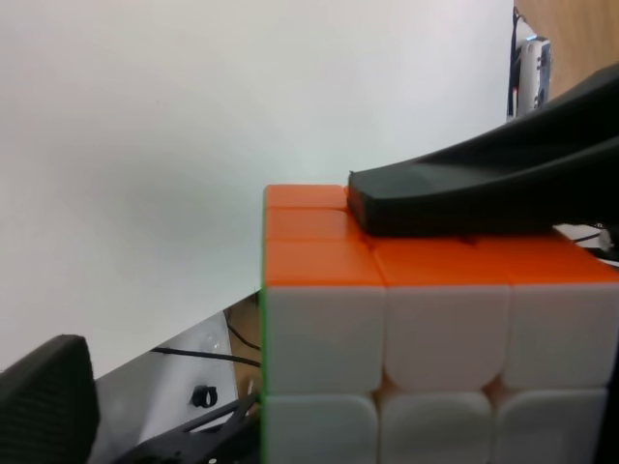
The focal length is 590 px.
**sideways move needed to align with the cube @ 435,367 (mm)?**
Right 14 mm

